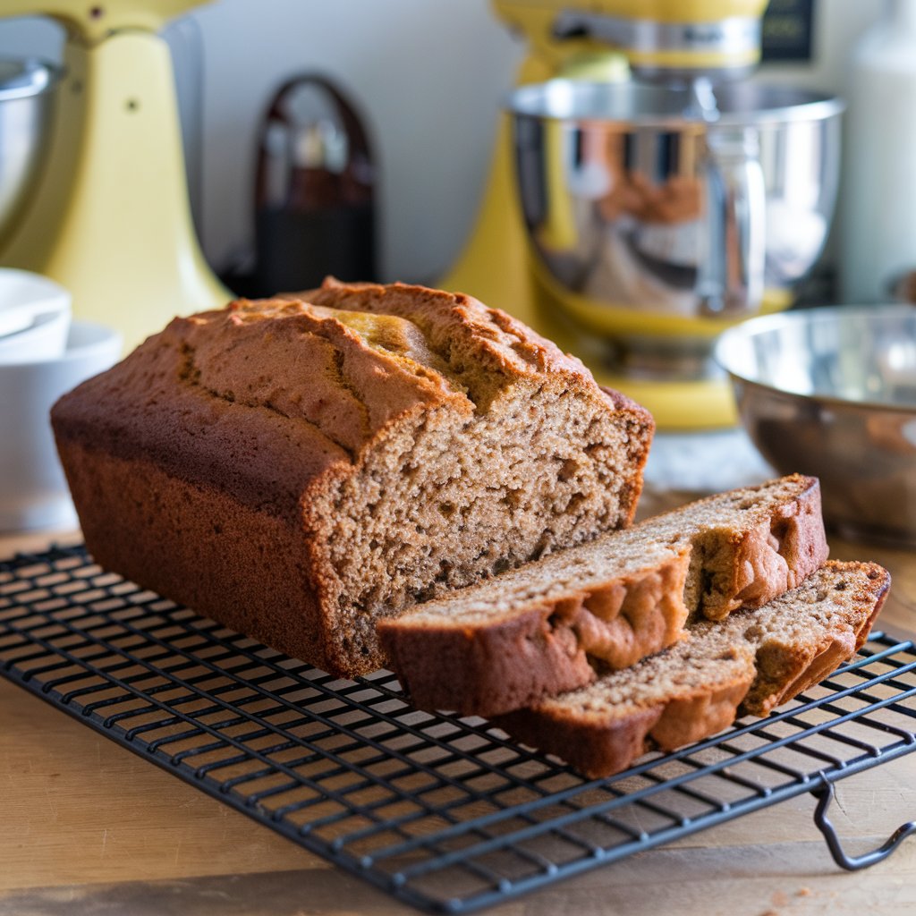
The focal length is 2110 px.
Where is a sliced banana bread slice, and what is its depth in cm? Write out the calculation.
Pixel: (606, 599)
Endpoints: (401, 676), (818, 519)
Size in the image = sqrt((818 - 401)**2 + (676 - 519)**2) = 446 px
True size ~ 11.6 cm
Depth = focal length * true size / size in the image = 2110 * 11.6 / 446 = 54.9 cm
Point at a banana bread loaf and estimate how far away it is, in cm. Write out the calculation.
Pixel: (341, 460)
Endpoints: (71, 479), (648, 436)
Size in the image = sqrt((648 - 71)**2 + (479 - 436)**2) = 579 px
True size ~ 16.5 cm
Depth = focal length * true size / size in the image = 2110 * 16.5 / 579 = 60.1 cm
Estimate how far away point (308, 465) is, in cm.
56.7
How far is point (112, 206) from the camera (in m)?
0.837
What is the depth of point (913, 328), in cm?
81.7
